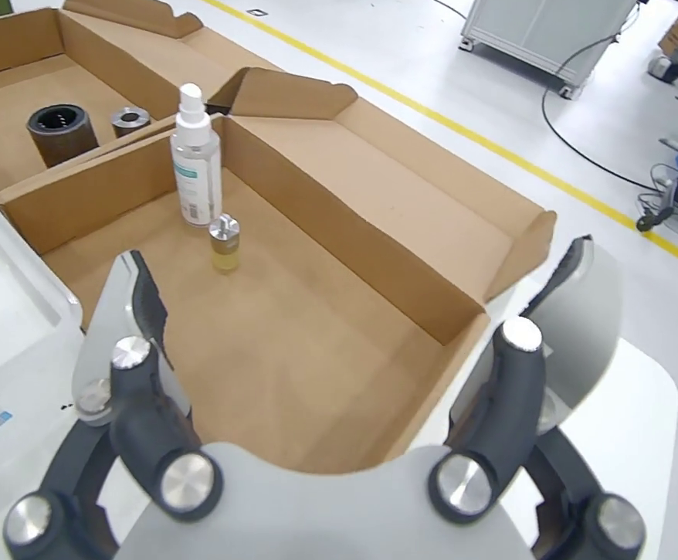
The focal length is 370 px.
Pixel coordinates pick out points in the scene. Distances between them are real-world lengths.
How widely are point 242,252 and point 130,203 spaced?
0.120 meters

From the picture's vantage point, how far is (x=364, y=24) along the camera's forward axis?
2.424 m

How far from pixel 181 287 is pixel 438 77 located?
230.0 centimetres

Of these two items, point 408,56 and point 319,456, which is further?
point 408,56

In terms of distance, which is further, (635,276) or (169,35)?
(635,276)

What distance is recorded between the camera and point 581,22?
80.68 inches

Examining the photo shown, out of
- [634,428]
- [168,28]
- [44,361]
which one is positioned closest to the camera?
[44,361]

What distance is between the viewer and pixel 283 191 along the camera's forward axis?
0.374 metres

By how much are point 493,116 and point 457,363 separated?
2092mm

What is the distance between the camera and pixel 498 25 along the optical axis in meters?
2.325

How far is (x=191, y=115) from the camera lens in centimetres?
27.2

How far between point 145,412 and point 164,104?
44.1 cm

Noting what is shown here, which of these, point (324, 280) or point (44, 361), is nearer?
point (44, 361)

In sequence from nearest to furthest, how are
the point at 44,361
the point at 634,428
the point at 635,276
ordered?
1. the point at 44,361
2. the point at 634,428
3. the point at 635,276

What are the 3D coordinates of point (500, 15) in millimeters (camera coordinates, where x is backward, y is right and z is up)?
(-2277, 1124, 1826)

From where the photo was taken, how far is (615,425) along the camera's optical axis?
0.341 metres

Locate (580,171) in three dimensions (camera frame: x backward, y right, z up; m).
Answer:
(-1.750, 1.214, 0.536)

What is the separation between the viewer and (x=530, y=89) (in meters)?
2.288

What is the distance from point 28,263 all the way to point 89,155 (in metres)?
0.139

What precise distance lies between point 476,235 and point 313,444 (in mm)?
271

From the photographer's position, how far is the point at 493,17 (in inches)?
90.92

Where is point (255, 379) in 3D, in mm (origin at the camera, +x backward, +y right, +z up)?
(-296, -65, -76)

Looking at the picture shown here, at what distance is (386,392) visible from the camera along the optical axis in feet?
1.018
